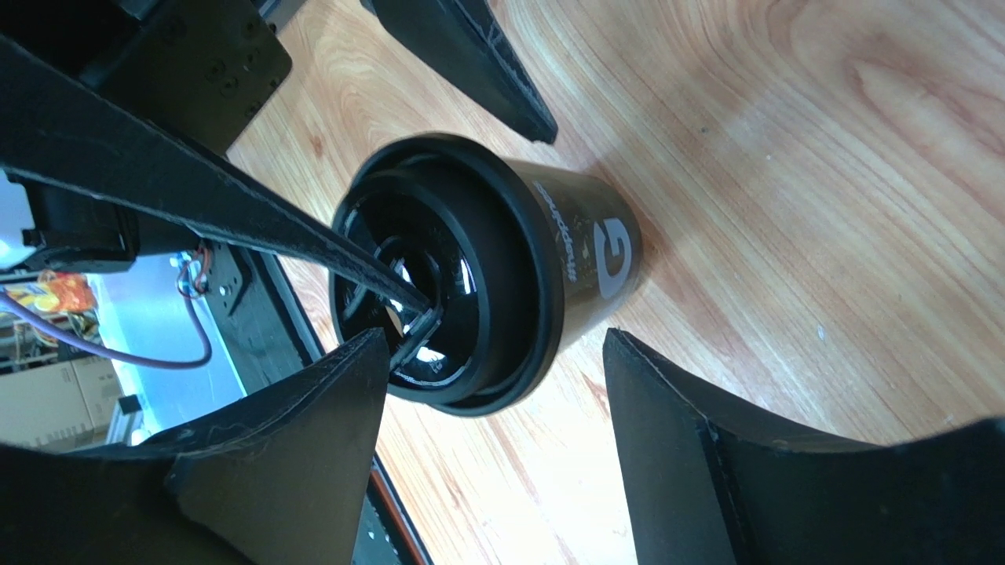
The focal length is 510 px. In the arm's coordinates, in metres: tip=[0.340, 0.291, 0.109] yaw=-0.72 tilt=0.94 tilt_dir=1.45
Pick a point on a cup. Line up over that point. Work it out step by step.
Cup: pixel (507, 234)
Going straight down, the gripper lands at: (494, 338)
Gap right in the picture ≈ 0.008 m
Gap up in the picture ≈ 0.031 m
Picture right, in the arm's axes = (cos(yaw), sin(yaw)) = (cos(-0.72), sin(-0.72)) = (0.752, -0.659)
Picture up, in the arm's axes = (-sin(yaw), cos(yaw)) = (0.659, 0.752)
Move = gap right * picture right + gap up * picture up = 0.008 * (0.752, -0.659) + 0.031 * (0.659, 0.752) = (0.026, 0.018) m
New position = tip + move = (0.340, 0.291) + (0.026, 0.018) = (0.366, 0.309) m
Distance to move = sqrt(0.026^2 + 0.018^2) = 0.032 m
Lined up to begin with (within 0.02 m)? 0.032 >= 0.02, so no
